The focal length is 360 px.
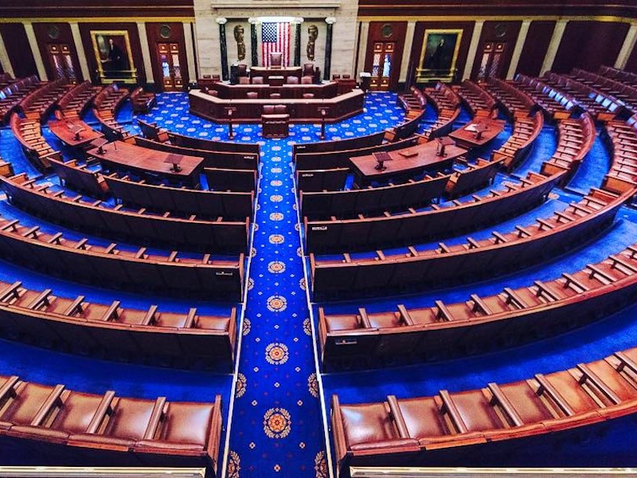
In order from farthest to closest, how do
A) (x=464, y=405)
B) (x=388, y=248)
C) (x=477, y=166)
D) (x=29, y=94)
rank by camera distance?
1. (x=29, y=94)
2. (x=477, y=166)
3. (x=388, y=248)
4. (x=464, y=405)

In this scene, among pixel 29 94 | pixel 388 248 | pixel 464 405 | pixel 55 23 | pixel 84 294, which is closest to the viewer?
pixel 464 405

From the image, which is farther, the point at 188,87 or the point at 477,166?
the point at 188,87

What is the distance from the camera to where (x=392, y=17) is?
1515 cm

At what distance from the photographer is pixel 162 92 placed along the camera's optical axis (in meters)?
15.6

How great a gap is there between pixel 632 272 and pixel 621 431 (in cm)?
209

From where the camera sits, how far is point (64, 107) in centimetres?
1100

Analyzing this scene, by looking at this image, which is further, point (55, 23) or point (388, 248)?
point (55, 23)

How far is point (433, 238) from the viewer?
6.32 meters

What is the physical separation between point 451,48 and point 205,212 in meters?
14.6

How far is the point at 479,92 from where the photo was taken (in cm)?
1354

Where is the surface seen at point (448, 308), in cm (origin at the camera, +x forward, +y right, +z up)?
(430, 143, -79)

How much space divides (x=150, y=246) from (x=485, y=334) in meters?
4.88

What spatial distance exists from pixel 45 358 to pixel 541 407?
4.94 m

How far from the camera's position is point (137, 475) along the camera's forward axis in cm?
250

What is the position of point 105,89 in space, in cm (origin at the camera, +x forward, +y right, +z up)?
(1299, -814, 569)

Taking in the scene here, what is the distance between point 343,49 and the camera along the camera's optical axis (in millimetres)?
15599

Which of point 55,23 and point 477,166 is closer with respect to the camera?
point 477,166

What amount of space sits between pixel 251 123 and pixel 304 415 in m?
10.2

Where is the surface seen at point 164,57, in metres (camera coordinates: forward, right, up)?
(14.97, -6.67, 7.80)

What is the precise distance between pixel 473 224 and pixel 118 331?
5.67m

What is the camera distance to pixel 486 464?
320 cm

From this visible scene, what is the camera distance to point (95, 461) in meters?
2.63
